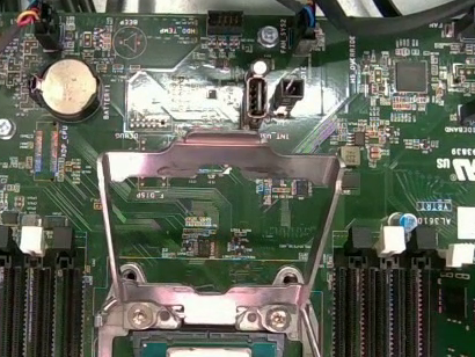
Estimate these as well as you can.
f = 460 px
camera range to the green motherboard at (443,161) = 6 inches
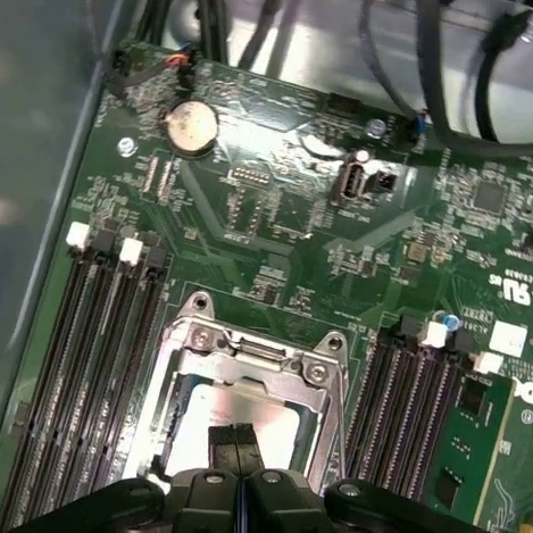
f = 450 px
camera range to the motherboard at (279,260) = 7 inches
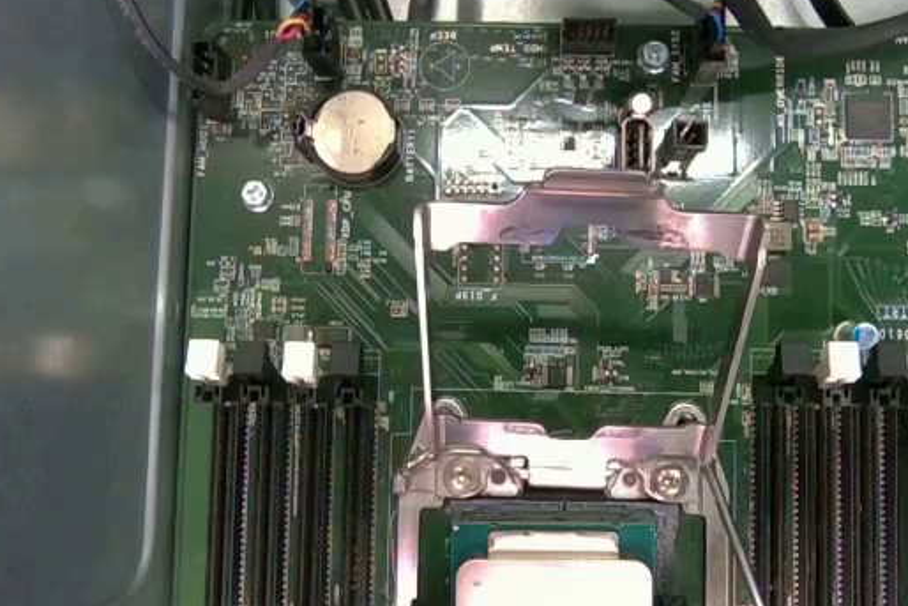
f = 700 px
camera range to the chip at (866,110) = 7 inches
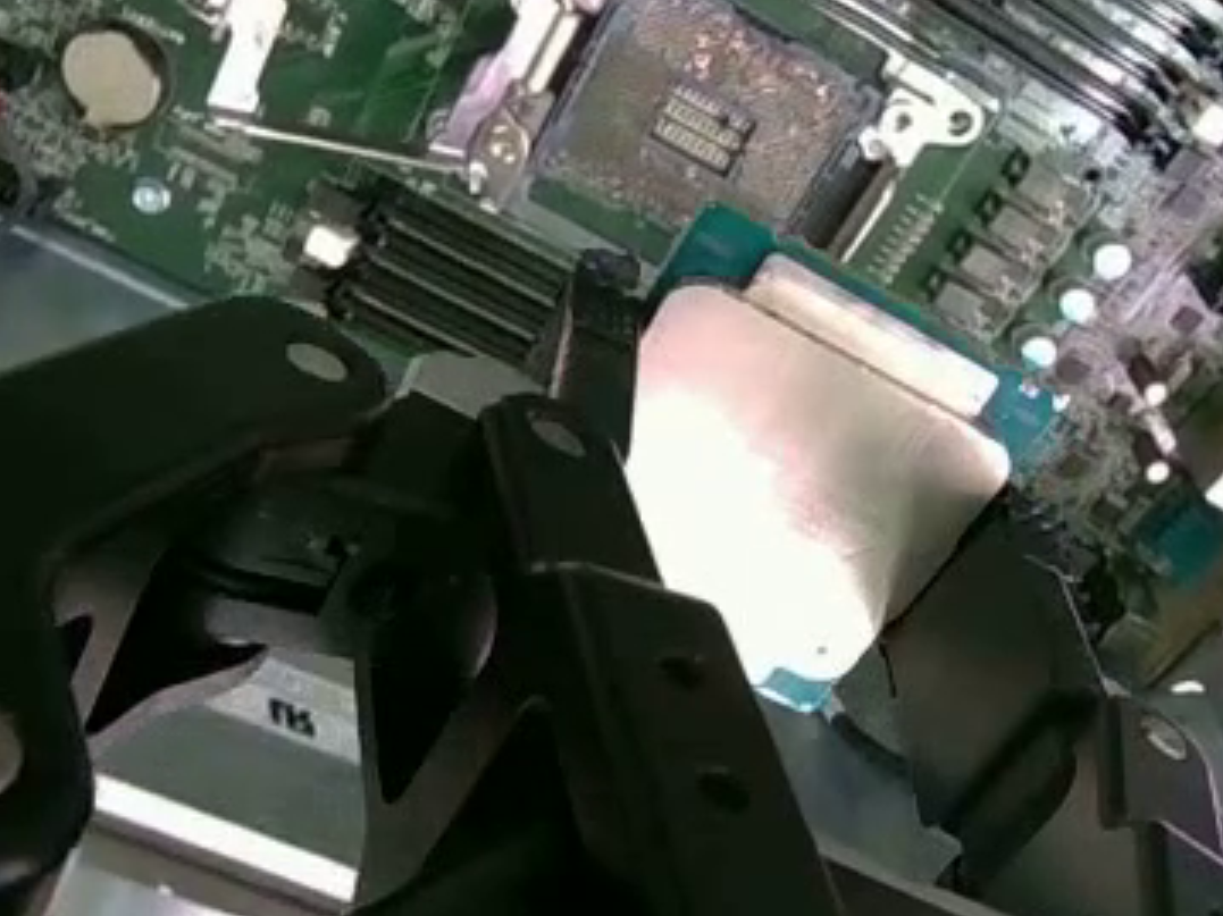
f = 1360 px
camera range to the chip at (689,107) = 11 inches
